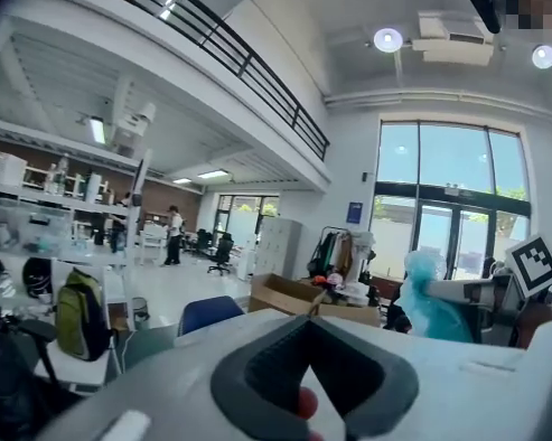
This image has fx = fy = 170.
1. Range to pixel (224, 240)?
That's 471.0 centimetres.
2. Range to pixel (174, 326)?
That's 152.4 centimetres.
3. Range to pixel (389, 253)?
That's 280.1 centimetres.
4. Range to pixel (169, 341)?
That's 127.3 centimetres.
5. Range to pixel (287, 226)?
That's 362.7 centimetres.
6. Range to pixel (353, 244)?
That's 283.6 centimetres.
